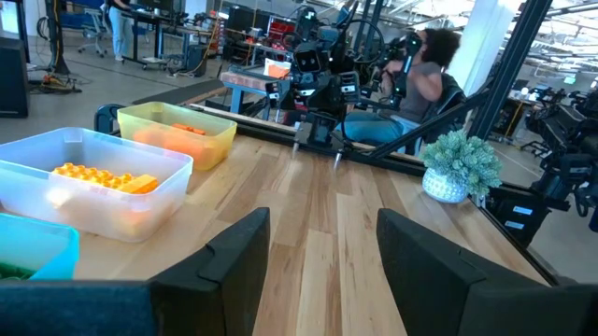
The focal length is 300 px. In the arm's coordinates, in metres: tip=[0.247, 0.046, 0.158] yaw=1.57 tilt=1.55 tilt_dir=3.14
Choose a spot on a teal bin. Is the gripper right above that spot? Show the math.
Teal bin: at (38, 243)
Where the gripper would land: below the image
Gap right in the image ≈ -0.200 m
Gap up in the image ≈ 0.107 m
Image right, in the arm's axes = (cos(yaw), sin(yaw)) = (cos(1.57), sin(1.57)) = (0.001, 1.000)
Image up, in the arm's axes = (-sin(yaw), cos(yaw)) = (-1.000, 0.001)
Move = gap right × image right + gap up × image up = -0.200 × (0.001, 1.000) + 0.107 × (-1.000, 0.001) = (-0.107, -0.200) m
New position = tip + move = (0.247, 0.046) + (-0.107, -0.200) = (0.140, -0.154) m
Distance to move = √((-0.107)² + (-0.200)²) = 0.227 m
Lined up (within 0.02 m)? 0.227 ≥ 0.02, so no
